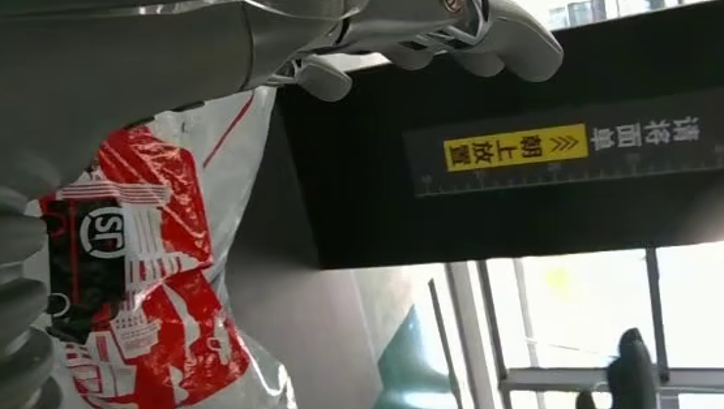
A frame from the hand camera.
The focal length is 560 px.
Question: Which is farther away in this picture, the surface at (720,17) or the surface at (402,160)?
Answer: surface at (402,160)

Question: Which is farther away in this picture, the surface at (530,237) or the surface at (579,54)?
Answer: surface at (530,237)

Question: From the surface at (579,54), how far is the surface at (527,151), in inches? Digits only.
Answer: 2.9

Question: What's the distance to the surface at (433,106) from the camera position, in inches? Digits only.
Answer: 15.7

